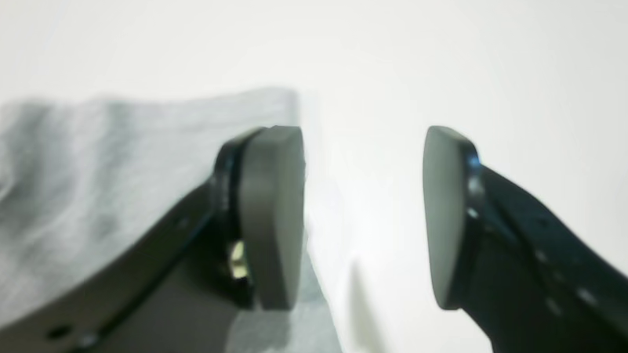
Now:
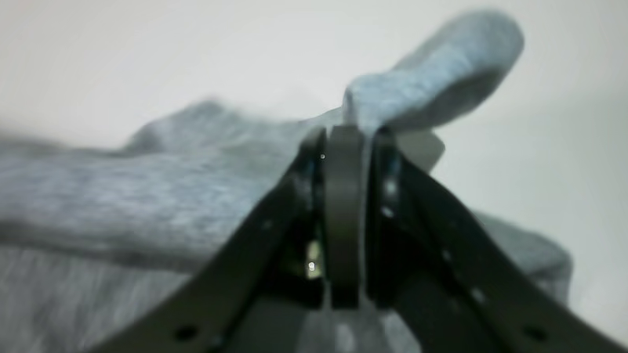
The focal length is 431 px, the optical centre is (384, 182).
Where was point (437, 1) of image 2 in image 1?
[300, 111]
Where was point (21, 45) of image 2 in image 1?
out of view
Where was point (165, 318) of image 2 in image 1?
on the gripper
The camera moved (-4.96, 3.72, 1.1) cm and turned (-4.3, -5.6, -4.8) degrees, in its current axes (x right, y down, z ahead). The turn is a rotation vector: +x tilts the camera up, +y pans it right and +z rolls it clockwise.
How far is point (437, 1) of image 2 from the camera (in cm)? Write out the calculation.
Same point in image 1: (300, 111)
Lens distortion: small
Corrected for the turn = (300, 111) rotated by (4.3, 5.6, 4.8) degrees = (350, 73)
Parallax in x = 350 - 437 = -87 px
Pixels from centre = 350 - 384 = -34 px
Depth = (focal length · move right - pixels from centre · move ahead) / parallax = (431 · (-4.96) - (-34) · 1.1) / (-87) = (-2137.76 - (-37.4)) / (-87) = -2100.36 / (-87) = 24.1 cm
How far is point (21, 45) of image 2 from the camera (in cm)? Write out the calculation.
Same point in image 1: out of view, so can't triangulate
Depth by eye ≈ 20.6 cm
